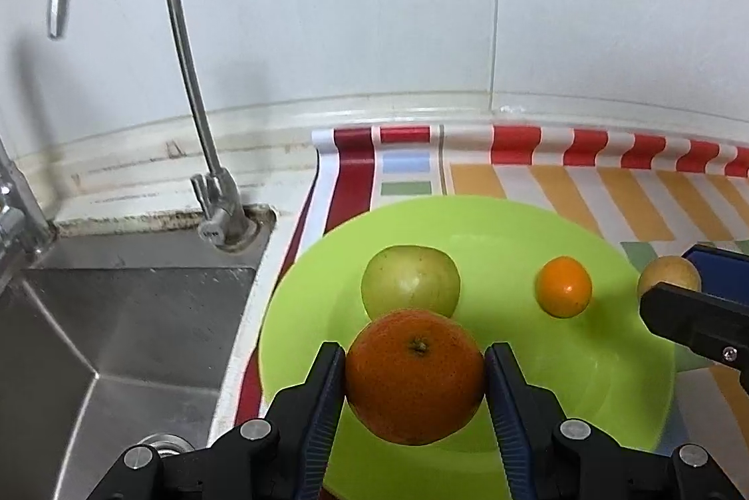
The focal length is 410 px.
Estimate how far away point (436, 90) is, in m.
0.339
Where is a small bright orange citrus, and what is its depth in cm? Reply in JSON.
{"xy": [564, 287], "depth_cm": 21.0}
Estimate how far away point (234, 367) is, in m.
0.208
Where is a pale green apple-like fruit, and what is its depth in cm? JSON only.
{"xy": [411, 279], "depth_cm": 19.2}
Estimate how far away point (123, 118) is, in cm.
33.1
